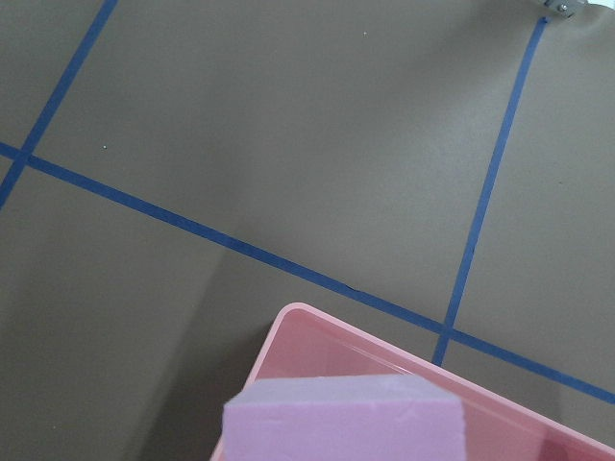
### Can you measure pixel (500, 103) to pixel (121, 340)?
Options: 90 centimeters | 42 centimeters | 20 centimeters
42 centimeters

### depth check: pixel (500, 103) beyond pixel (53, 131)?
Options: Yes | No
Yes

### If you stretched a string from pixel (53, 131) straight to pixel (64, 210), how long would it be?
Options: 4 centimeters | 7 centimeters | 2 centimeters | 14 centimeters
7 centimeters

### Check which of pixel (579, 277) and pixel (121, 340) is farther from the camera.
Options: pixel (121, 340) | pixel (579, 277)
pixel (579, 277)

